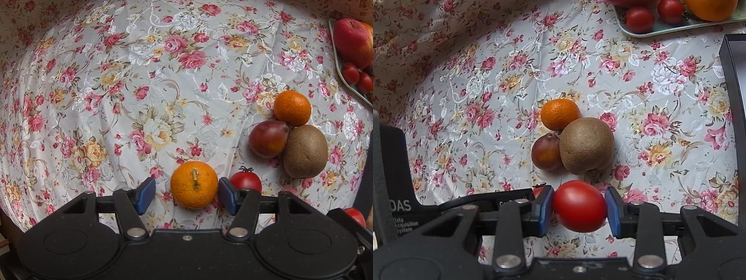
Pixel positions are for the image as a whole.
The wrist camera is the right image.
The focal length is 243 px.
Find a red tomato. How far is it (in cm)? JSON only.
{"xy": [580, 206], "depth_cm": 11.7}
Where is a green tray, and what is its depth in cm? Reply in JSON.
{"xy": [678, 29], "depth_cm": 24.6}
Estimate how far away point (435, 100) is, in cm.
35.2
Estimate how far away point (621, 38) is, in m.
0.277
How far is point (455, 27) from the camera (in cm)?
33.4
